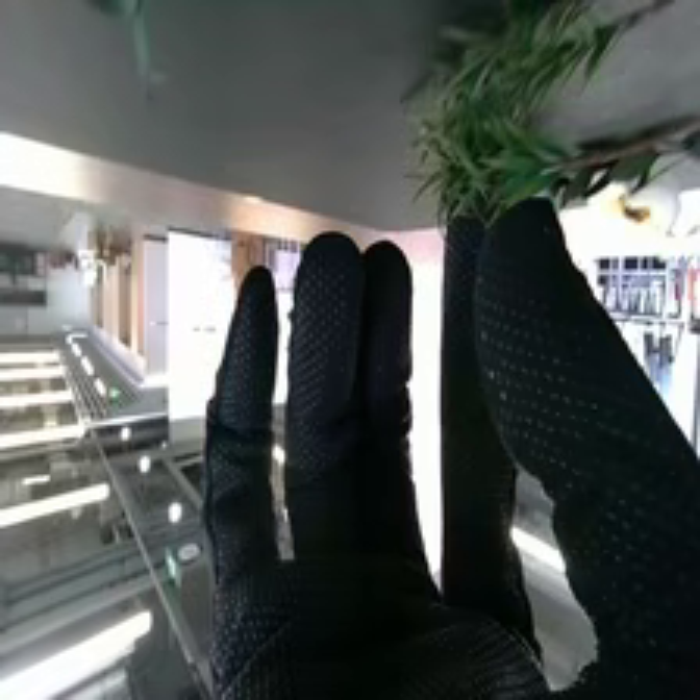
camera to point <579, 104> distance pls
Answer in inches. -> 5.0 in.
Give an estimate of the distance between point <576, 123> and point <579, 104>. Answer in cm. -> 1.3 cm.
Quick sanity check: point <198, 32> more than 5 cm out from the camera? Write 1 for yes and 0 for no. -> 1
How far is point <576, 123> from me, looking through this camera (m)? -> 0.139 m.
